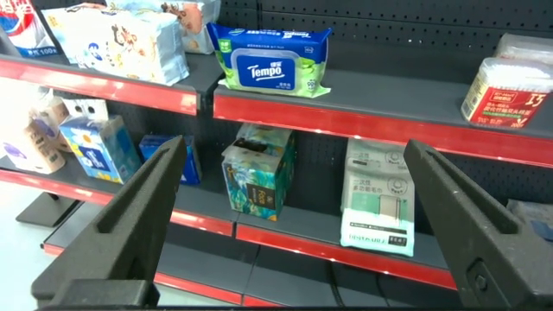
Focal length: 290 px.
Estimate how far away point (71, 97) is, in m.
0.722
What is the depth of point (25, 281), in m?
1.054
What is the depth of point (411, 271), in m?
0.683
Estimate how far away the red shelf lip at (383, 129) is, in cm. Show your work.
Real size ≈ 3.6 cm
Edges: (382, 141), (385, 118)
Size in the image = √((385 − 382)² + (141 − 118)²) = 23 px
Depth = focal length × real size ÷ size in the image = 290 × 3.6 ÷ 23 = 45.4 cm
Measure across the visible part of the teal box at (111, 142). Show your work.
Real size ≈ 15.1 cm
Edges: (79, 159), (129, 134)
Size in the image = √((129 − 79)² + (159 − 134)²) = 56 px
